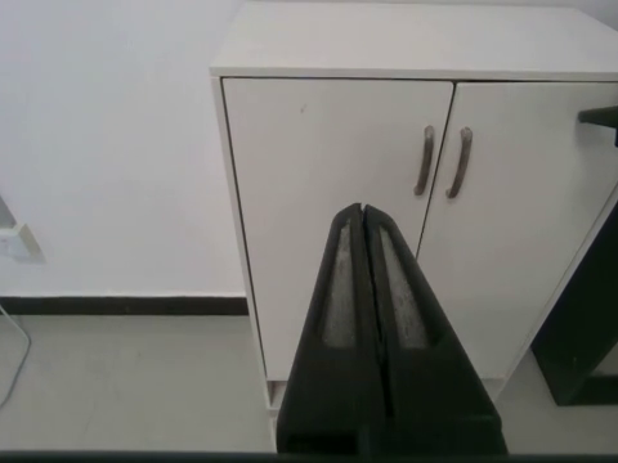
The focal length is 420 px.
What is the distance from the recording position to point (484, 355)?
69.9cm

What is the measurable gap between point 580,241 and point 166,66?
2.051ft

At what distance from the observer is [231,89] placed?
0.395 metres

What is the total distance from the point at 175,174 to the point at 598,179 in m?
0.636

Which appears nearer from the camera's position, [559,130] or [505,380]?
[559,130]

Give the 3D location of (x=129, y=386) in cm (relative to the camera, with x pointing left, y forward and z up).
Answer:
(37.1, 89.0, -32.2)

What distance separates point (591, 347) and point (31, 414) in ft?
3.479

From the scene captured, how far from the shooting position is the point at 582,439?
2.702 ft

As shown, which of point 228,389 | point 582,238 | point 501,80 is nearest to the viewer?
point 501,80

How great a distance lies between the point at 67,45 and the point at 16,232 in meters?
0.399

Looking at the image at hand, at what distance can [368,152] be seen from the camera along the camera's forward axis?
43.9cm

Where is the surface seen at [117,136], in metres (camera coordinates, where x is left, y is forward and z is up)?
(0.315, 0.716, 0.156)

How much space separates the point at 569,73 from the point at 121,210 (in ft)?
2.439

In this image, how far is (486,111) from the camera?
0.410 m

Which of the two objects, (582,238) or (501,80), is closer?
(501,80)

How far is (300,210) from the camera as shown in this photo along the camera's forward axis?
1.602 ft

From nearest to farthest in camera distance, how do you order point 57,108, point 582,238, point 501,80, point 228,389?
point 501,80 < point 582,238 < point 57,108 < point 228,389

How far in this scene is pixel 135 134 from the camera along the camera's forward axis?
2.332 ft

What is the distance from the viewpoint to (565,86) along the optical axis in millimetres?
394

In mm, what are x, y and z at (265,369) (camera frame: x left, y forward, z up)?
(73, 727, -237)

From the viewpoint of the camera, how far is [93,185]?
2.563ft

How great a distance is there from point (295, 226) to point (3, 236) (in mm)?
653
